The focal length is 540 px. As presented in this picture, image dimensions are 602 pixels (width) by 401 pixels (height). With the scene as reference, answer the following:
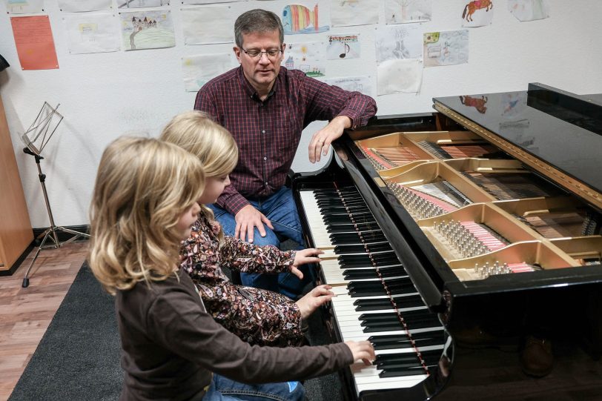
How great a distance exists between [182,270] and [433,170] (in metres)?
1.20

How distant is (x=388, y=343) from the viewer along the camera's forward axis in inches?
59.1

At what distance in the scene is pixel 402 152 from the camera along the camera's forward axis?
254 cm

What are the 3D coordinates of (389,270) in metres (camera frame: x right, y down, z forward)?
(0.29, 0.23, 1.78)

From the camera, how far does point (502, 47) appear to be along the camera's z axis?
389 cm

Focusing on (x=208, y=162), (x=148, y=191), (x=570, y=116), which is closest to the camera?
(x=148, y=191)

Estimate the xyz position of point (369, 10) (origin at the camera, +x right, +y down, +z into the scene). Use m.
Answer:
(0.47, -1.31, 3.71)

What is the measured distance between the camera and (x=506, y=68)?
3961mm

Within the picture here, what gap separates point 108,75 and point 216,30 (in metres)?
0.81

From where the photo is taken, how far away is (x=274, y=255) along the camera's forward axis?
2.11 metres

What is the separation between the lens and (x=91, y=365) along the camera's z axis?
2.78m

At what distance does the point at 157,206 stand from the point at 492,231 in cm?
111

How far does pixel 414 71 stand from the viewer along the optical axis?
12.8ft

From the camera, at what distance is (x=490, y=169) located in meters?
2.24

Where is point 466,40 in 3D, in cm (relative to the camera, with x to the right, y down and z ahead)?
(118, -114, 384)

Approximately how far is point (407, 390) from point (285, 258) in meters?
0.89

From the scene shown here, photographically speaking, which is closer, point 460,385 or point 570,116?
point 460,385

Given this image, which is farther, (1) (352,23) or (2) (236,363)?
(1) (352,23)

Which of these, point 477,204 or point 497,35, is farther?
point 497,35

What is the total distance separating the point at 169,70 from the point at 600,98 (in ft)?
8.68

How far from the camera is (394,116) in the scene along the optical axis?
264cm

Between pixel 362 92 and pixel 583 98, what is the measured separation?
168cm

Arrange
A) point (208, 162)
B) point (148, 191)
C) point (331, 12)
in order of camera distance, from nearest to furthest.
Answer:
point (148, 191)
point (208, 162)
point (331, 12)
